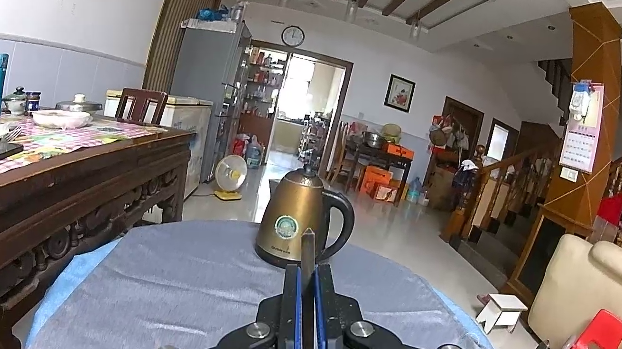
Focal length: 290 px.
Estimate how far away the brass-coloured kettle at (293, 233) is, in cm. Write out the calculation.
Physical size: about 21.2 cm
Opposite edges: (269, 262), (330, 191)
Size in the image = sqrt((330 - 269)^2 + (262 - 191)^2) = 94 px
Distance = focal length * physical size / size in the image = 290 * 21.2 / 94 = 65.4 cm
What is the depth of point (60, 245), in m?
0.378
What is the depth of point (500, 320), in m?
1.407
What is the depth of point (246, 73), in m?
3.958
